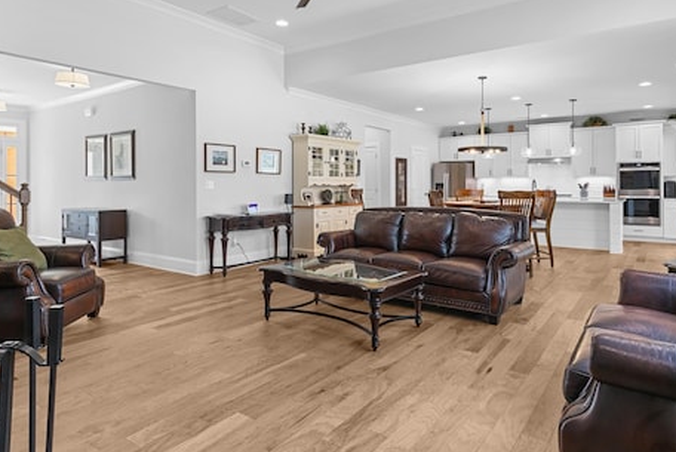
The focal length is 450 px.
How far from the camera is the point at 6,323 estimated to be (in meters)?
3.29

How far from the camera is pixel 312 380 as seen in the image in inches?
106

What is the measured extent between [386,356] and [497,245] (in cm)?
167

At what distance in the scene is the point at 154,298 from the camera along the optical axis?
4697mm

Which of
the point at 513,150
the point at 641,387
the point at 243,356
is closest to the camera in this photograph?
the point at 641,387

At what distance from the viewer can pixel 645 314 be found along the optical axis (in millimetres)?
2281

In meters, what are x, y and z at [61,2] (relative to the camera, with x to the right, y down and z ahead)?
(-2.65, -2.16, 4.29)

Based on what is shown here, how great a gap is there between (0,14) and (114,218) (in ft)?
10.5

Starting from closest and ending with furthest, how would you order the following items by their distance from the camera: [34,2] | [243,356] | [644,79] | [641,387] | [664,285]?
[641,387] → [664,285] → [243,356] → [34,2] → [644,79]

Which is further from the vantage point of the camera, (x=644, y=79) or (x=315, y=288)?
(x=644, y=79)

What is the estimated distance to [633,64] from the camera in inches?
210

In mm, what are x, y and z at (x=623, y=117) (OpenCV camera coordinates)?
(6020, -2278, 8905)

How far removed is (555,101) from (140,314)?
24.6 ft

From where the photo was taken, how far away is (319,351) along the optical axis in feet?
10.3

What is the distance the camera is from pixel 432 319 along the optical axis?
3795 millimetres

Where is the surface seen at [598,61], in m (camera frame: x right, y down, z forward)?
(3.24, -2.04, 5.22)

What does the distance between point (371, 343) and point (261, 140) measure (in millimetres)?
4088

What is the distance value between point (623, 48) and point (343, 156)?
14.4 ft

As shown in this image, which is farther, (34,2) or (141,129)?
(141,129)

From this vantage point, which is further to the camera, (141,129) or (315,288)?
(141,129)

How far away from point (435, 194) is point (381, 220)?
2459mm

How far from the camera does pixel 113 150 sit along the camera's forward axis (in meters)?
7.04

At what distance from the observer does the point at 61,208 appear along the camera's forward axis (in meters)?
8.27
